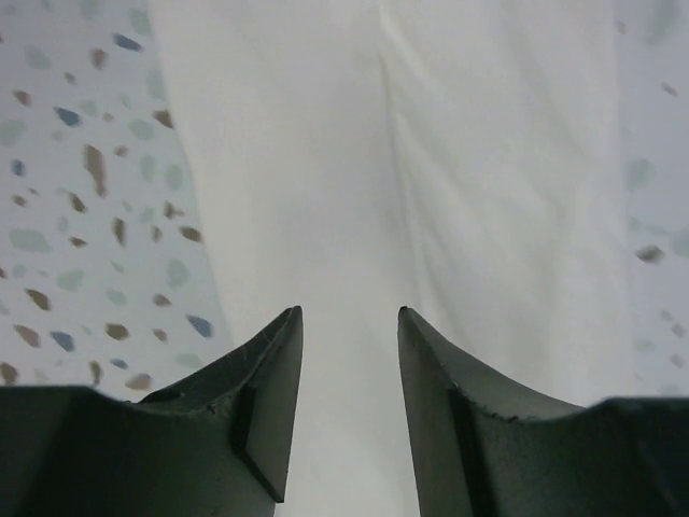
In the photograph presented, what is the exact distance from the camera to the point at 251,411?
2.91 inches

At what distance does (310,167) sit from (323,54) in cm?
6.0

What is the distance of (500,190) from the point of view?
23.3cm

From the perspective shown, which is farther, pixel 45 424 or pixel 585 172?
pixel 585 172

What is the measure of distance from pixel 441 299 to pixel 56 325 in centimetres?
26.0

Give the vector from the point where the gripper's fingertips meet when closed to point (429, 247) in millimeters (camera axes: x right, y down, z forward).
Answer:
(45, -28, 96)

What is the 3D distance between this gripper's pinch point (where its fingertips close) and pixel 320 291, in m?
0.112

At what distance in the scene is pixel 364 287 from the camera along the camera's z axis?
0.840ft

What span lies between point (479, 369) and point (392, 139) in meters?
0.168

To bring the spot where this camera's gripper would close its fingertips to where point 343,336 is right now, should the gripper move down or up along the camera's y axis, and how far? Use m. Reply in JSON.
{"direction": "down", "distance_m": 0.027}

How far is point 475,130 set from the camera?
226mm

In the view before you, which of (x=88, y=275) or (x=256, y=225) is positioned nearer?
(x=256, y=225)

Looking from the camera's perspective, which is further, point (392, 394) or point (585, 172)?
point (392, 394)

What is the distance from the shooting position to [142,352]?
286mm

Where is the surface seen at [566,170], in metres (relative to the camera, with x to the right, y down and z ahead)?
(0.115, -0.051, 0.227)

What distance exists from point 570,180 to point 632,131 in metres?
0.038

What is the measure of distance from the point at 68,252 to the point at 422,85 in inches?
9.55

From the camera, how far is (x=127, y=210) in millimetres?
260

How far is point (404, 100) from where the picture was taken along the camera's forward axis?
0.226m

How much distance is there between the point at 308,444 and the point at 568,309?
19.0 centimetres

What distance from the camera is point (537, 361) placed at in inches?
10.13

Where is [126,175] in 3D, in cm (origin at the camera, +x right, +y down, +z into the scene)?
(-13.7, -5.4, 25.4)

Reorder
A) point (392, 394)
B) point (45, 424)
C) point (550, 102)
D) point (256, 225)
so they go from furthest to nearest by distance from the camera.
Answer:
point (392, 394), point (256, 225), point (550, 102), point (45, 424)

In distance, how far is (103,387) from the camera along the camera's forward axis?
0.297 m

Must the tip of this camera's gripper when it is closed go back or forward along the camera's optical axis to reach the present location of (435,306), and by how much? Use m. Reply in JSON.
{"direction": "forward", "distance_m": 0.105}

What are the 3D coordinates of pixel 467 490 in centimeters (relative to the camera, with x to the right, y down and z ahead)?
(1.7, 3.4, 6.3)

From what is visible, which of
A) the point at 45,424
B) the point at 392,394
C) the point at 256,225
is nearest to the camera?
the point at 45,424
